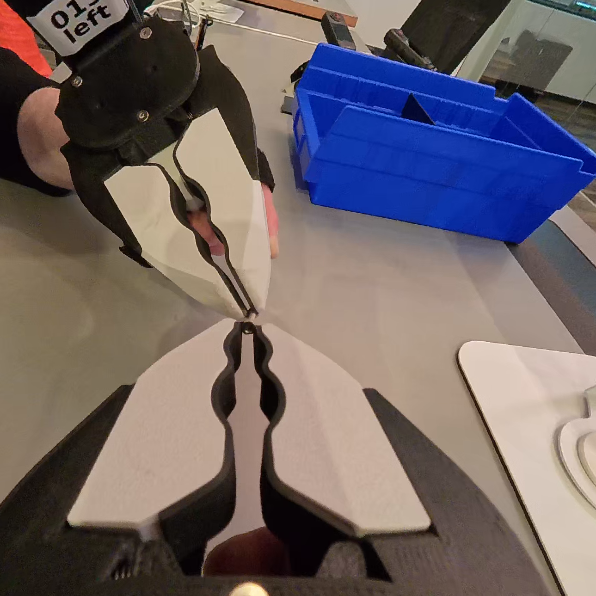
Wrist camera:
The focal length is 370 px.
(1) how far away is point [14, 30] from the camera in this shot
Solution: The camera is 2.000 m from point [14, 30].
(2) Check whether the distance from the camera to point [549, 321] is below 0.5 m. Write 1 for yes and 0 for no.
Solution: 1
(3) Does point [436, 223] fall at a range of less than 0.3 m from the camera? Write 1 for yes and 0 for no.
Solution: 0
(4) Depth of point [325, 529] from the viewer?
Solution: I'd say 0.063 m.
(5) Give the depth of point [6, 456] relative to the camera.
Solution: It's 0.162 m away.
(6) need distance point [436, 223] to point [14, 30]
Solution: Around 2.627 m.
